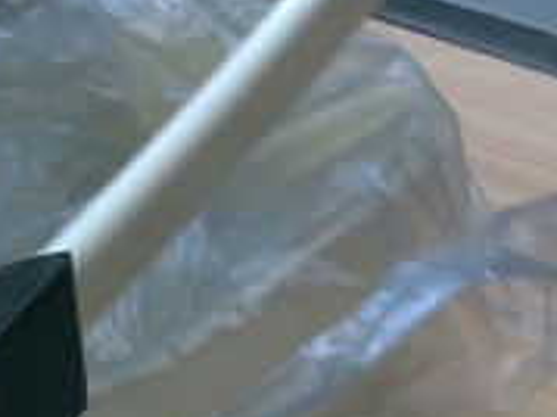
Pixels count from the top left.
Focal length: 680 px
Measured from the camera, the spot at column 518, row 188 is 403 mm away.
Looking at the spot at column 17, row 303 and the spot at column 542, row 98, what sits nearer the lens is the spot at column 17, row 303.
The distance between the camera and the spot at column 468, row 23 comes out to 1727 mm.
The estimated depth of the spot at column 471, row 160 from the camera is 429 mm.
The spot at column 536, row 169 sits 414 mm from the camera.
